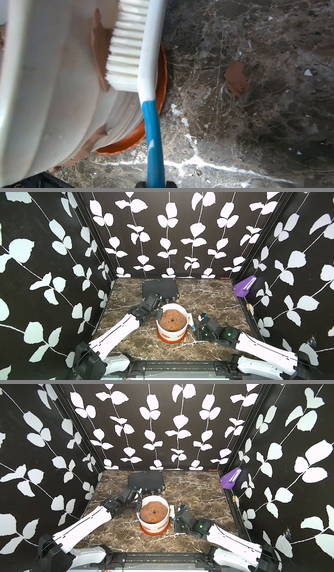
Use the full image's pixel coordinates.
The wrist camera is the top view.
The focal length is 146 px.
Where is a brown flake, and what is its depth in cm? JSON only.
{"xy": [236, 78], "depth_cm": 17.5}
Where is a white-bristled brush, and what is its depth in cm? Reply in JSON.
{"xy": [130, 37], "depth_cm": 9.3}
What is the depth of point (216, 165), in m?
0.183
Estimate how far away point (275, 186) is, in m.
0.160
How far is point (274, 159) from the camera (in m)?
0.160
